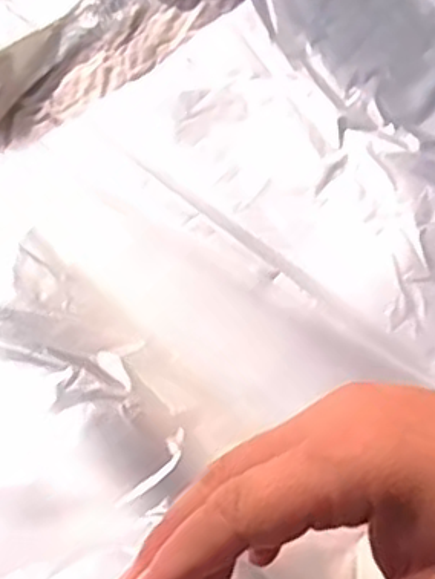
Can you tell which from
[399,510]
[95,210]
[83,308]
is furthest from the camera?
[95,210]

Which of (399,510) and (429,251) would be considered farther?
(429,251)

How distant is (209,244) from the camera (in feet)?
1.32

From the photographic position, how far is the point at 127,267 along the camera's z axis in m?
0.39

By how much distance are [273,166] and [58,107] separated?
0.11m

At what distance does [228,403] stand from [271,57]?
0.19 metres

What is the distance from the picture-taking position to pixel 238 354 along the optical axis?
0.38 m

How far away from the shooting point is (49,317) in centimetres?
33.3

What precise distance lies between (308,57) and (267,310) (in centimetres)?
14.1

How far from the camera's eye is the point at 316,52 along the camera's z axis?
448 millimetres

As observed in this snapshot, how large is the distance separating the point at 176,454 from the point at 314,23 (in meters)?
0.25

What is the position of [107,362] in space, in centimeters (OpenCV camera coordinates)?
(-4.0, 2.7, 32.5)

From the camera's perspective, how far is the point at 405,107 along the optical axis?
433 millimetres

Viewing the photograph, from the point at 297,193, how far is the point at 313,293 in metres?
0.05

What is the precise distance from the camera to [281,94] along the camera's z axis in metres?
0.44

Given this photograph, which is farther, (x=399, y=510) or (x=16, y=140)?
(x=16, y=140)

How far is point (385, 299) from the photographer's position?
39.4cm

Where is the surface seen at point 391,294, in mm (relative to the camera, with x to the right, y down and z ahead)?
(77, 2, 394)

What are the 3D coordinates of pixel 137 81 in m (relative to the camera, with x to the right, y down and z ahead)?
(-0.041, -0.106, 0.449)

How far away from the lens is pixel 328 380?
369 mm

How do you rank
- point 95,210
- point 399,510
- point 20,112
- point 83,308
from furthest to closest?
point 20,112 > point 95,210 > point 83,308 > point 399,510

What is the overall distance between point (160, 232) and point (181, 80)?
0.290ft

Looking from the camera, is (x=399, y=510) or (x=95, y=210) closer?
(x=399, y=510)
